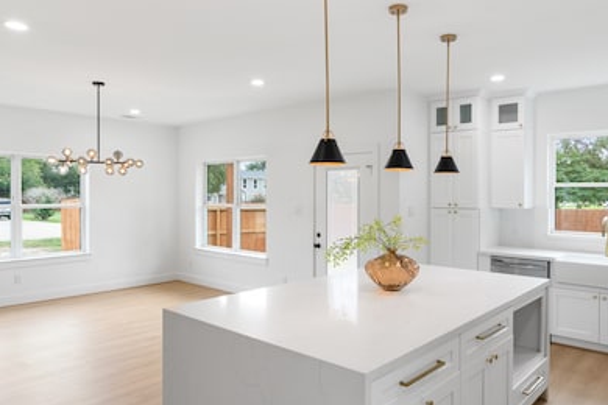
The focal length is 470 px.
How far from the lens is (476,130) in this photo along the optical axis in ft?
16.3

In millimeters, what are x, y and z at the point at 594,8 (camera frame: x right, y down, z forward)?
(1777, -1185, 2715)

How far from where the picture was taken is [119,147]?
7503 millimetres

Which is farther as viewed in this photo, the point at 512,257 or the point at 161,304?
the point at 161,304

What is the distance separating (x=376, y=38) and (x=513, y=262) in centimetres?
282

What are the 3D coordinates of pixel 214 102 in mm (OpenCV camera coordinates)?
(-1100, -1260, 5907)

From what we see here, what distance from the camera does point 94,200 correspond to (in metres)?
7.26

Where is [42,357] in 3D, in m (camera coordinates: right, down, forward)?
(-2.36, 1.41, 4.48)

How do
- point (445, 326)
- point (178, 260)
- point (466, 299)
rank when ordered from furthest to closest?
1. point (178, 260)
2. point (466, 299)
3. point (445, 326)

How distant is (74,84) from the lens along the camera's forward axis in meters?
5.03

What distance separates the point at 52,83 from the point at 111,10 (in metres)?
2.44

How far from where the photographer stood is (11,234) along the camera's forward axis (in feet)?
21.7

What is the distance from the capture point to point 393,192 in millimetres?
5001

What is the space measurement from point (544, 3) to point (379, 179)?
2.72m

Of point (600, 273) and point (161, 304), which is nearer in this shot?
point (600, 273)

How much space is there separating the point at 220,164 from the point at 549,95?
191 inches

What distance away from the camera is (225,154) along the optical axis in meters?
7.26

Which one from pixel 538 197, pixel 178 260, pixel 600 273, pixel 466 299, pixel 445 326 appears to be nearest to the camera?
pixel 445 326

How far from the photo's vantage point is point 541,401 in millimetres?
3310

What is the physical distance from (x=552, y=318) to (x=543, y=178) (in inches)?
61.3

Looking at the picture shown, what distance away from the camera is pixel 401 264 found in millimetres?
2803

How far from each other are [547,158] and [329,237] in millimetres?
2674

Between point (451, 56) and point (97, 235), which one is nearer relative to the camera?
point (451, 56)
